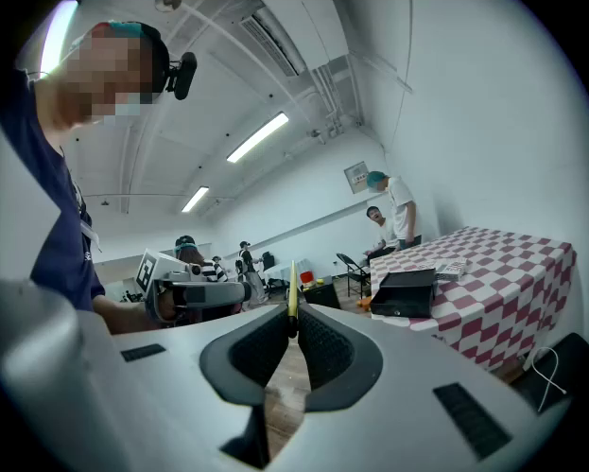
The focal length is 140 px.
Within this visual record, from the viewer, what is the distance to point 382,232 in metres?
1.959

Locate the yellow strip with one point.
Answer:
(292,288)

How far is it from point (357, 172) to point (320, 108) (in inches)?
57.76

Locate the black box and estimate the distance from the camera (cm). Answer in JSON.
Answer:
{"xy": [406, 294], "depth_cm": 50.3}

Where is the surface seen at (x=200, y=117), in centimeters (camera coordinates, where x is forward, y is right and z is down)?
(163.3, -150.3, -188.9)

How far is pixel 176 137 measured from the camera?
68.25 inches

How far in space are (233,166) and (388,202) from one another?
349.8 centimetres

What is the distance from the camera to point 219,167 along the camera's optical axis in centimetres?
289.9

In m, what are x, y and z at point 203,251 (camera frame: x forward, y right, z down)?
(4.856, -3.427, 0.581)

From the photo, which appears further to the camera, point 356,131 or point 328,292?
point 356,131

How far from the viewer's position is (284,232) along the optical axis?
3.637m

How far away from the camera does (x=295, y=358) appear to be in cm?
129.6

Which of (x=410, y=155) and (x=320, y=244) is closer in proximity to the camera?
(x=410, y=155)

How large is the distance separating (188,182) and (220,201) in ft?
3.657

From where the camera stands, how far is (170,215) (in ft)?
11.885

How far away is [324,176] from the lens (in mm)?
2986

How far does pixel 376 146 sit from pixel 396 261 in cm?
268.0

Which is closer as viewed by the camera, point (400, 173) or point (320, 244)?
point (400, 173)

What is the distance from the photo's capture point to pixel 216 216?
4.666 m
